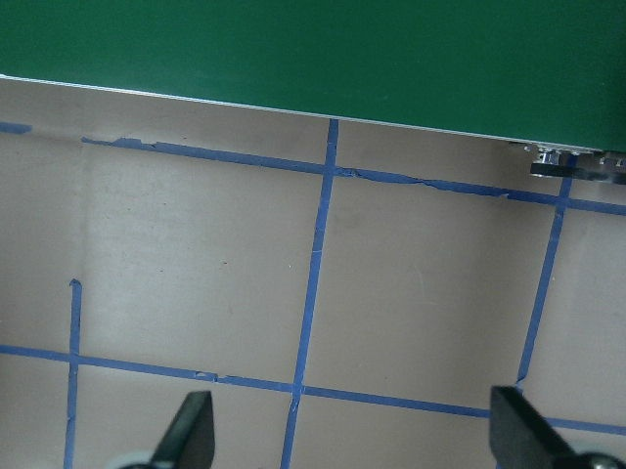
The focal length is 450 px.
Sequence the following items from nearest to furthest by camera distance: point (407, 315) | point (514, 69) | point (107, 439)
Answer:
point (514, 69) < point (407, 315) < point (107, 439)

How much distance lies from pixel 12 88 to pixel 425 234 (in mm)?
441

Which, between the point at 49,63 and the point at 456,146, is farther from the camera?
the point at 456,146

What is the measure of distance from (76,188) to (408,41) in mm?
352

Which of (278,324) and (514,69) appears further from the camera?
(278,324)

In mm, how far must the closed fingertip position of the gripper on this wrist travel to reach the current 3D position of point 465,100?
295

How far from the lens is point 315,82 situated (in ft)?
1.231

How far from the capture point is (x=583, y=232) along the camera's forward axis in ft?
1.523

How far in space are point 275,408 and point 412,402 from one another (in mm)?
151

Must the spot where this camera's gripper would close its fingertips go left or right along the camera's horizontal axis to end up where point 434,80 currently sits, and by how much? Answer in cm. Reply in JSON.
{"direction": "right", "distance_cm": 8.6}

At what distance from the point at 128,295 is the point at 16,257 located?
0.409 feet

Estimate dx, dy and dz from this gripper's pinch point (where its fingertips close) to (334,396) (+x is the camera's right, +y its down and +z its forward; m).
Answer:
(0.009, 0.120, 0.340)

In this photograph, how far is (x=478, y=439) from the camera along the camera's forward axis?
506mm

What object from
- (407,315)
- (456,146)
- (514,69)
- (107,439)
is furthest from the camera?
(107,439)

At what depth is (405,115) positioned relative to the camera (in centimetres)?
37.7

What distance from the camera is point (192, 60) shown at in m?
0.374

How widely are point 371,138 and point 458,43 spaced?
0.119m

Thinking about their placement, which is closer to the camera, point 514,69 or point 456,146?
point 514,69

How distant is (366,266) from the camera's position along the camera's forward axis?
475 millimetres

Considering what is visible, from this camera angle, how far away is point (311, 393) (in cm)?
50.0

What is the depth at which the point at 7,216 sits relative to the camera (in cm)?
47.2

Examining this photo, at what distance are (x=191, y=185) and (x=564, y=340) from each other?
42.6cm

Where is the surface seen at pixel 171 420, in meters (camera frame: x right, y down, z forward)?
(-0.161, 0.209, 0.509)

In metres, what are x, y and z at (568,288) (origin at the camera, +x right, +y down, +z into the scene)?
(0.265, 0.057, 0.475)

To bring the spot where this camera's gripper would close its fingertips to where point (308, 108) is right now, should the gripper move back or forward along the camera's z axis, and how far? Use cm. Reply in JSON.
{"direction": "forward", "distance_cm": 21.8}

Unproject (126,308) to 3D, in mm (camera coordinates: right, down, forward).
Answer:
(-202, 79, 487)

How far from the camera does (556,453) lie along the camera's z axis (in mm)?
109
